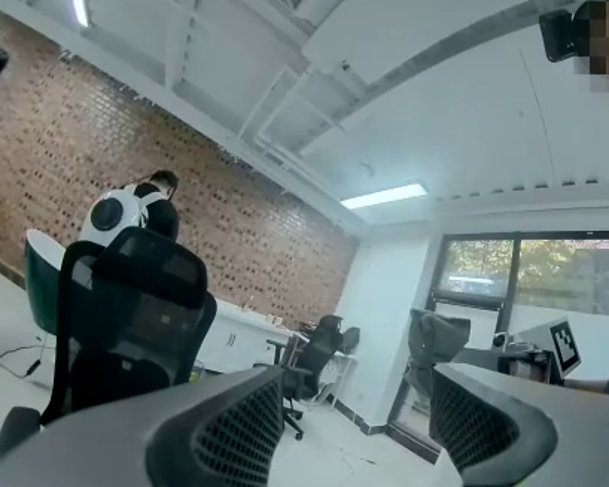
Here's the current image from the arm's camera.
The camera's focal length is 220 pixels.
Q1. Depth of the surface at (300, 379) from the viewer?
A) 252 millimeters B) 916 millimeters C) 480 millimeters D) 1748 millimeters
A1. D)

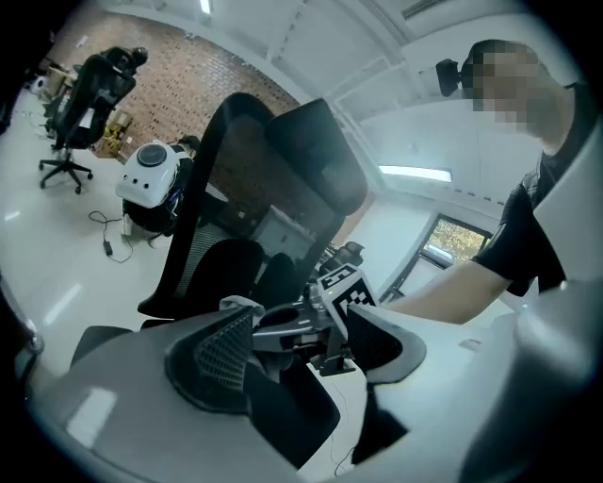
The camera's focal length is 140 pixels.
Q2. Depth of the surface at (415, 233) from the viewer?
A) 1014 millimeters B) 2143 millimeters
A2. B)

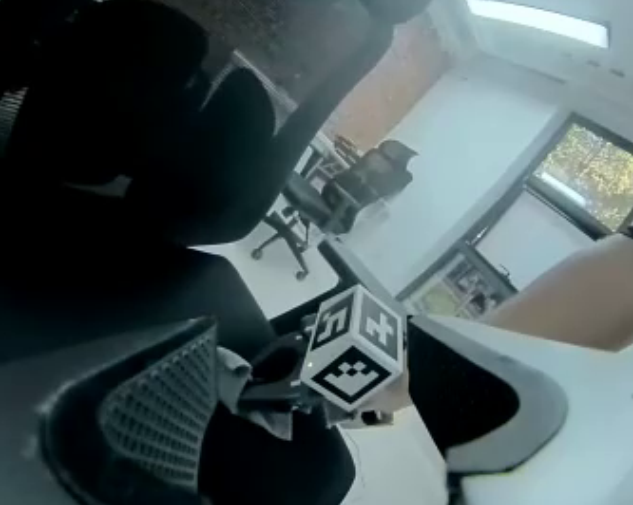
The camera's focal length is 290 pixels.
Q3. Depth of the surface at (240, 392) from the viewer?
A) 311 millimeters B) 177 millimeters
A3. A)

